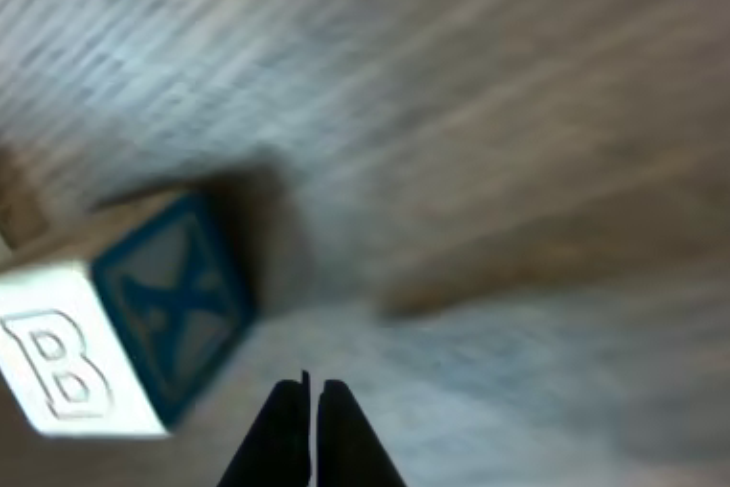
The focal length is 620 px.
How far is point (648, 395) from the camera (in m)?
0.09
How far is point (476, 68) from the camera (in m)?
0.08
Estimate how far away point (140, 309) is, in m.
0.09
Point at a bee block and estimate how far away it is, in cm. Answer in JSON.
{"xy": [112, 323], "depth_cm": 8.6}
